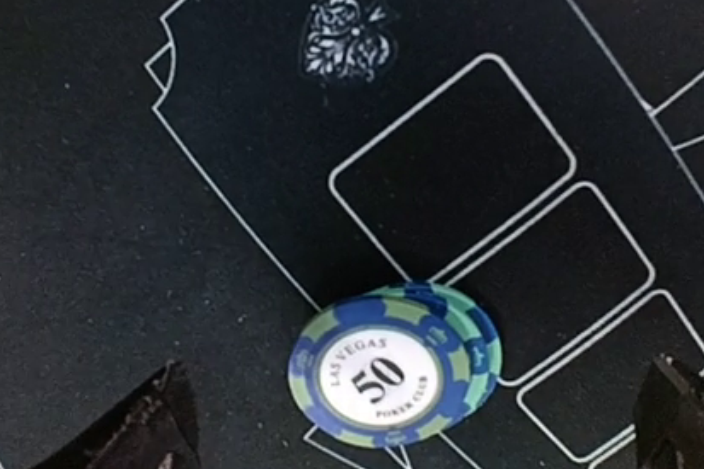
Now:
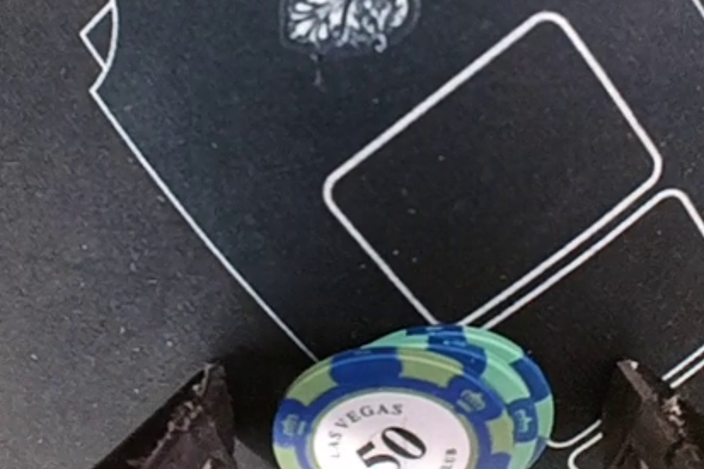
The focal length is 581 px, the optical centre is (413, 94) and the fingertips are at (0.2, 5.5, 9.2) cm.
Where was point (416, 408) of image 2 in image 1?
[396, 342]
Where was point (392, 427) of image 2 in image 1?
[379, 358]
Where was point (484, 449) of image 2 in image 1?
[448, 377]
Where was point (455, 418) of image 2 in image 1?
[425, 350]
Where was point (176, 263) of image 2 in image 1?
[215, 237]
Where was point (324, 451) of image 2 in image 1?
[327, 379]
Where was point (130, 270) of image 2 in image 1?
[178, 244]
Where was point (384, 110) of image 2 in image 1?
[372, 123]
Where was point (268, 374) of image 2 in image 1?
[283, 323]
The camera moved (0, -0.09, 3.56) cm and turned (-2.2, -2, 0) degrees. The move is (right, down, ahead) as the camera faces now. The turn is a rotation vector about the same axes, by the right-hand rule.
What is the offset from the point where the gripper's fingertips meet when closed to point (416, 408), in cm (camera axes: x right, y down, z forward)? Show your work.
In image 1: (396, 342)
Lens distortion: too large to triangulate
Depth ≈ 8.1 cm
Right of the camera ≈ 0.0 cm
Down from the camera ≈ 4.8 cm
From the fingertips = (right, down, depth) - fingertips = (0.0, 4.8, 8.1) - (0.2, 5.5, 9.2) = (-0.2, -0.7, -1.1) cm
Between the fingers? maybe
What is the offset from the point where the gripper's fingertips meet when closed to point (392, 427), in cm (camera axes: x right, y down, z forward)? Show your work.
In image 1: (379, 358)
Lens distortion: too large to triangulate
Depth ≈ 8.1 cm
Right of the camera ≈ -0.3 cm
Down from the camera ≈ 5.2 cm
From the fingertips = (right, down, depth) - fingertips = (-0.3, 5.2, 8.1) - (0.2, 5.5, 9.2) = (-0.5, -0.3, -1.1) cm
Between the fingers? yes
